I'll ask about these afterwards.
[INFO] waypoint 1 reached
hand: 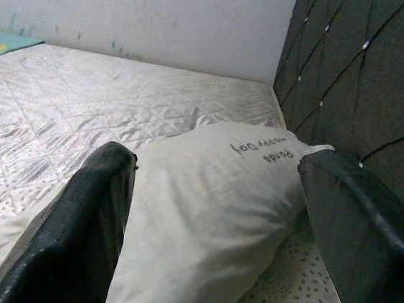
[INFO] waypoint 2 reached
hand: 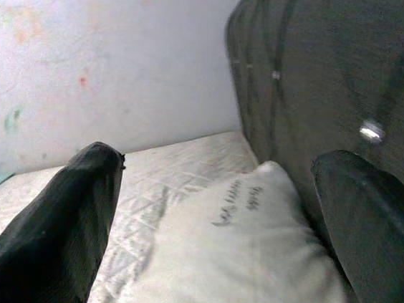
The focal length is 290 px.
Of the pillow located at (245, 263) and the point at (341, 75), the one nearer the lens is the point at (341, 75).
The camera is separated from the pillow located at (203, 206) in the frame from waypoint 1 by 40.0 cm.
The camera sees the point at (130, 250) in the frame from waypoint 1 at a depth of 33.5 cm.
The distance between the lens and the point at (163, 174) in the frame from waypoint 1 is 43.7 cm.
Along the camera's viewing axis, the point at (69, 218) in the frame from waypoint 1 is 6.0 cm out.
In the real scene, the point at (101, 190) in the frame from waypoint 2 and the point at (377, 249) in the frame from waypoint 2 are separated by 7.0 cm, point to point.
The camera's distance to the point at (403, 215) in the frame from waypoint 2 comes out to 6.5 cm.
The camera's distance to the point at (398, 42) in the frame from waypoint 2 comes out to 20.6 cm.
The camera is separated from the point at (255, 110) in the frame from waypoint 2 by 83.9 cm.
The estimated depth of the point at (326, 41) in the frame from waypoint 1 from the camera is 79.6 cm.
